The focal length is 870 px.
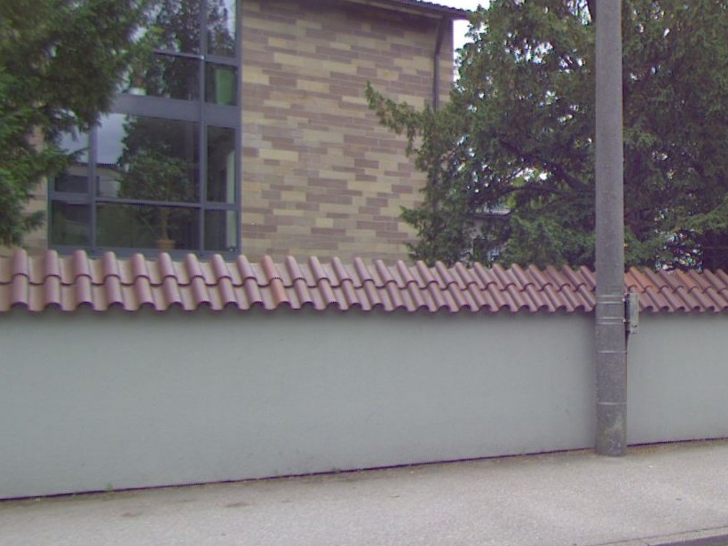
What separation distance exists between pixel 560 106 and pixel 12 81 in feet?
21.5

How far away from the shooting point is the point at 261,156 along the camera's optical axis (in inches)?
787

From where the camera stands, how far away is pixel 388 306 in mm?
8331

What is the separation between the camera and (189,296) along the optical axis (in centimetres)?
778

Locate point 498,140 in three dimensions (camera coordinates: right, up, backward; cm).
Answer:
(181, 174, -1183)

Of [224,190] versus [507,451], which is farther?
[224,190]

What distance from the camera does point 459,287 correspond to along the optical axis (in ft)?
28.7

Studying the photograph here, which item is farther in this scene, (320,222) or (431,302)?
(320,222)

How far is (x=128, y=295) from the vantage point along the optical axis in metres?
7.72

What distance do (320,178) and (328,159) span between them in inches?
18.4

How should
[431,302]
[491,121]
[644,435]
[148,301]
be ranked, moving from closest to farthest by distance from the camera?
[148,301] < [431,302] < [644,435] < [491,121]

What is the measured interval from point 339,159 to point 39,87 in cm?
1027

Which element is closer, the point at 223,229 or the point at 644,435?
the point at 644,435

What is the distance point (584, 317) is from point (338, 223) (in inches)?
470

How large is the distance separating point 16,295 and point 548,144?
6539mm

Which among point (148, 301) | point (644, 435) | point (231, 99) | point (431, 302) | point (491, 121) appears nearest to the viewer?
point (148, 301)

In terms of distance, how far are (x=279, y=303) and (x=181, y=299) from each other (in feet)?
2.64

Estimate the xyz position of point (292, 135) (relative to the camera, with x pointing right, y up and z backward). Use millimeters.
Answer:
(-1467, 2898, -20204)

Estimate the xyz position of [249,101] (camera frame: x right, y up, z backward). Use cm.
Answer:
(-232, 351, -1987)

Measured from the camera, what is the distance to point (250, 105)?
65.3 feet

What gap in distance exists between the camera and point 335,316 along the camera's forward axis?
822 cm

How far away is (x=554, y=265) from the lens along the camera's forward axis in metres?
10.2

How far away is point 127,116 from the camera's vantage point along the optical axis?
65.8 feet
